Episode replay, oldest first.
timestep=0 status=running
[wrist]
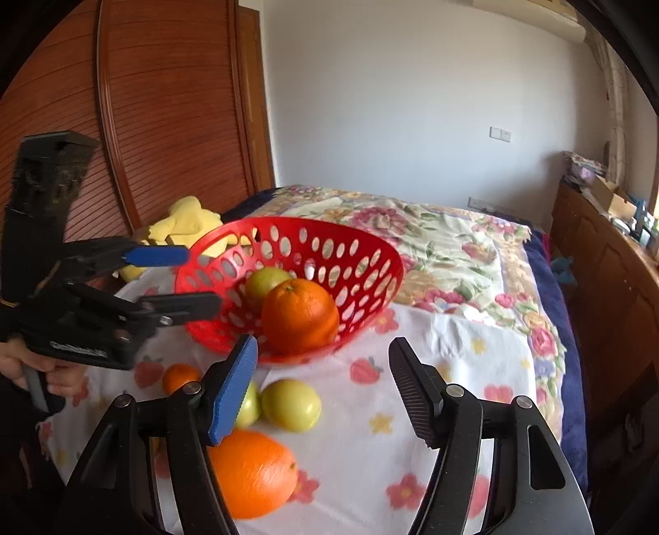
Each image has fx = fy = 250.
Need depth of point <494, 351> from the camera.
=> around 0.252 meters
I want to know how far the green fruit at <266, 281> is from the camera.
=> around 0.302 meters
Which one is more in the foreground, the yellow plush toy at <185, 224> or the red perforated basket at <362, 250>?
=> the red perforated basket
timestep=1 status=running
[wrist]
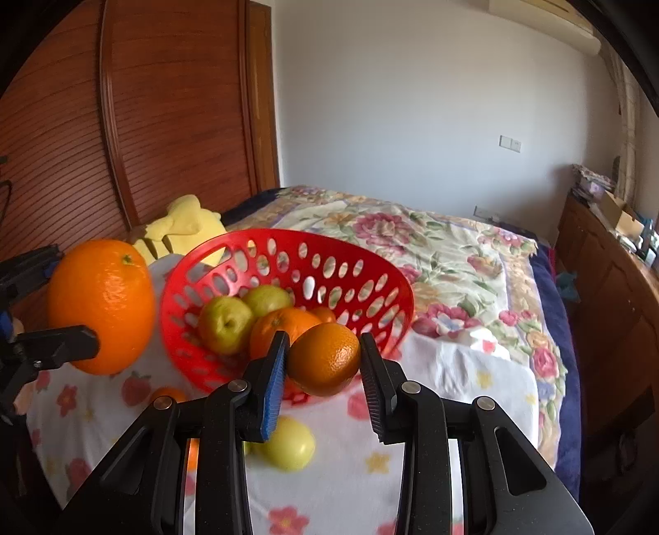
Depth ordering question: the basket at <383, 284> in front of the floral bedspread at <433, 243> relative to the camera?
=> yes
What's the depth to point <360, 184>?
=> around 2.047 meters
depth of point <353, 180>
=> around 2.060 meters
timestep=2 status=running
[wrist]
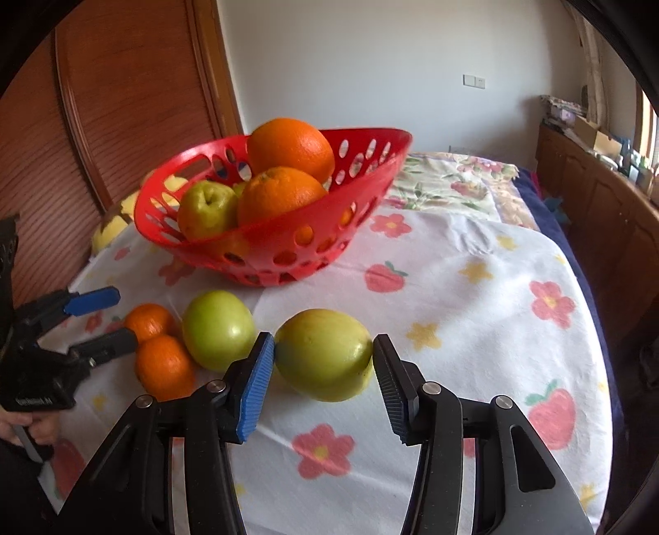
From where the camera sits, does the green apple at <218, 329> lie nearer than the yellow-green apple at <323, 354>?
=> no
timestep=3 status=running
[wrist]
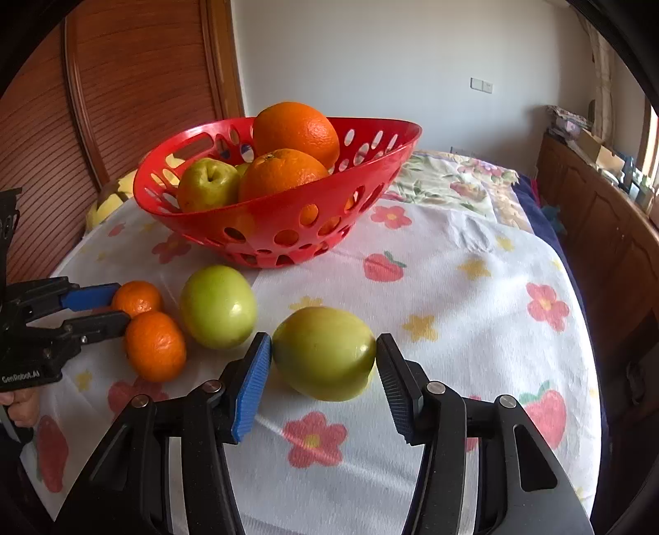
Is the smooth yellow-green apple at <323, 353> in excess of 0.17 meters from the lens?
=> no
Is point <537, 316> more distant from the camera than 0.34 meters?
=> no
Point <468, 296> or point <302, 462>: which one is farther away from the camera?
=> point <468, 296>
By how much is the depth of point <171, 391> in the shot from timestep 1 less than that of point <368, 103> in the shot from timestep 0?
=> 1.413 meters
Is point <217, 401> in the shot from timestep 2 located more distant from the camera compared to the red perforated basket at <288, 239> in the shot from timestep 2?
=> no
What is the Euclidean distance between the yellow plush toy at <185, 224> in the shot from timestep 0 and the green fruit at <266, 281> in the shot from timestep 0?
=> around 0.555 meters
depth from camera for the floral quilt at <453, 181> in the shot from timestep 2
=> around 0.888 meters
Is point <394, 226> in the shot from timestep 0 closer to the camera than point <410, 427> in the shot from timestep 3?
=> no
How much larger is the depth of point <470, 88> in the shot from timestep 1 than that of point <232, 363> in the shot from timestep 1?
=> around 0.948 meters
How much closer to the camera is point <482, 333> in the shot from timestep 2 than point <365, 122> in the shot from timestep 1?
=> 1.554 meters
